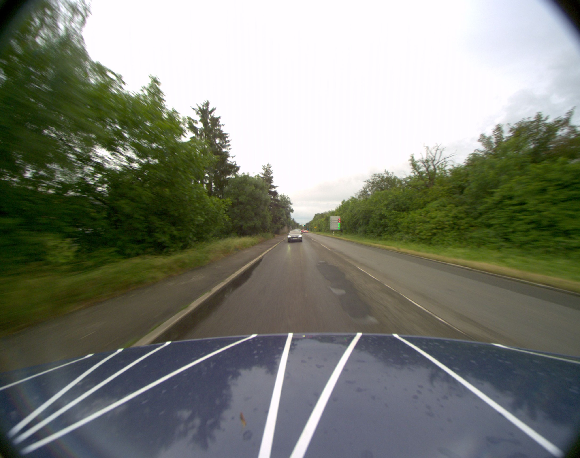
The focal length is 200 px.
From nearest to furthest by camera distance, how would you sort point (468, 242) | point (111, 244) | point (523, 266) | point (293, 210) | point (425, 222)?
1. point (111, 244)
2. point (523, 266)
3. point (468, 242)
4. point (425, 222)
5. point (293, 210)

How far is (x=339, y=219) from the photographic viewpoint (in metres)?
50.5

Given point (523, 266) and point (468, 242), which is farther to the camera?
point (468, 242)

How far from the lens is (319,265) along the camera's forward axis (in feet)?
29.3

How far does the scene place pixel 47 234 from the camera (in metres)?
5.38

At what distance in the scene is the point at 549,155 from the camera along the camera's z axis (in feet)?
50.1

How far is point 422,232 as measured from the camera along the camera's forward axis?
17158 millimetres

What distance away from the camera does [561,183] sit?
997 centimetres

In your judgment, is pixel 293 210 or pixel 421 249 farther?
pixel 293 210

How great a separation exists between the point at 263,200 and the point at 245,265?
42.5 feet

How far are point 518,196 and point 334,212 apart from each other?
5396cm

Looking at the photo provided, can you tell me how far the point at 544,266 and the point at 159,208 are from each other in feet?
53.9

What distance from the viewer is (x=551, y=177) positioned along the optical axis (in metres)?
10.3

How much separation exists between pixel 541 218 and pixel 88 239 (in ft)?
64.2

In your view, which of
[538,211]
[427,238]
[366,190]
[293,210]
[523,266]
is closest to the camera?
[523,266]

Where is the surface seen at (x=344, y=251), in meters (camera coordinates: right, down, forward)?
(3.63, 1.38, 13.76)

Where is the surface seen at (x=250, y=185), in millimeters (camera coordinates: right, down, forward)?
(-4379, -4886, 21905)

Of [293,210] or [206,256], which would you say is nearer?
[206,256]

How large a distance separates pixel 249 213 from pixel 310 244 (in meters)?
6.98

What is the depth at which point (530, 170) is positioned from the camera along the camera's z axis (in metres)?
12.9

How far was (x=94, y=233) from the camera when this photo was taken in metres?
7.62

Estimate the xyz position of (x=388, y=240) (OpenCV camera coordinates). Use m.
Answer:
(10.32, 1.02, 21.50)

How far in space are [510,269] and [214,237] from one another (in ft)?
67.2
